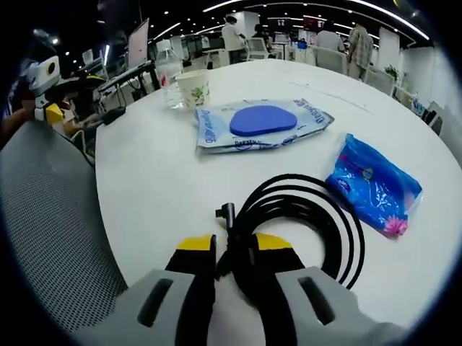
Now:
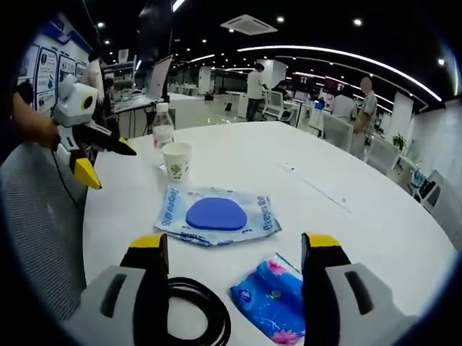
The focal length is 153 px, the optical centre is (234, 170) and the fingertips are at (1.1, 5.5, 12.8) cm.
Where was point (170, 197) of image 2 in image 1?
[203, 115]
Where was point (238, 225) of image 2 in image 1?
[292, 123]
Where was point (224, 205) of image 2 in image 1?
[266, 110]
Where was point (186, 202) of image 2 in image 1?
[223, 118]
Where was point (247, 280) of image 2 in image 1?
[336, 166]
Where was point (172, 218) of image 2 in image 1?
[214, 134]
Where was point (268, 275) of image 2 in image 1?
[359, 150]
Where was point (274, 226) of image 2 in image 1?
[326, 117]
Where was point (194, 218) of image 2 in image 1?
[241, 127]
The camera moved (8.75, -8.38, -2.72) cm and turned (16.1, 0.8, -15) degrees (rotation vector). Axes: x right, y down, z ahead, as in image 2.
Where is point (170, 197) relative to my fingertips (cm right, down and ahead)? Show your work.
Same point in image 1: (203, 115)
Lens distortion: too large to triangulate
Estimated depth ~ 27.6 cm
Right of the camera ~ -12.5 cm
Down from the camera ~ 5.3 cm
Offset = (right, down, depth) - fingertips = (-12.5, 5.3, 27.6) - (1.1, 5.5, 12.8) = (-13.6, -0.2, 14.8) cm
Would closing now pinch that exact spot? no
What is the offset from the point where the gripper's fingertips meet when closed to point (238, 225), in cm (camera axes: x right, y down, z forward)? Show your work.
Same point in image 1: (292, 123)
Lens distortion: too large to triangulate
Estimated depth ~ 25.8 cm
Right of the camera ~ 0.8 cm
Down from the camera ~ 9.9 cm
Offset = (right, down, depth) - fingertips = (0.8, 9.9, 25.8) - (1.1, 5.5, 12.8) = (-0.3, 4.4, 13.0) cm
Would closing now pinch that exact spot? no
